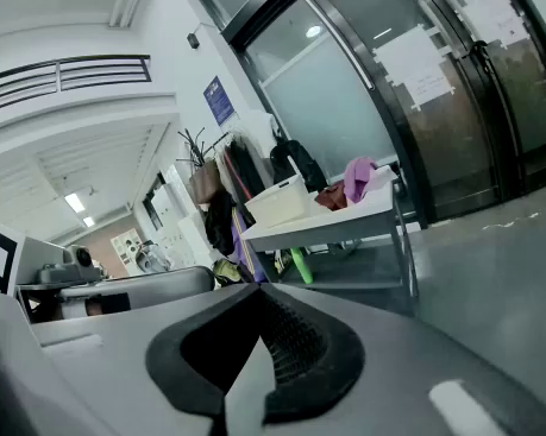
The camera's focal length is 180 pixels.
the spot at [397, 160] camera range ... 1.34 meters.
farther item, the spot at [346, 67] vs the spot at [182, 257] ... The spot at [182, 257].
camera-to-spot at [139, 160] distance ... 3.10 meters.
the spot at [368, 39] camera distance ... 0.93 meters.
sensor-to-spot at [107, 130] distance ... 1.44 meters.
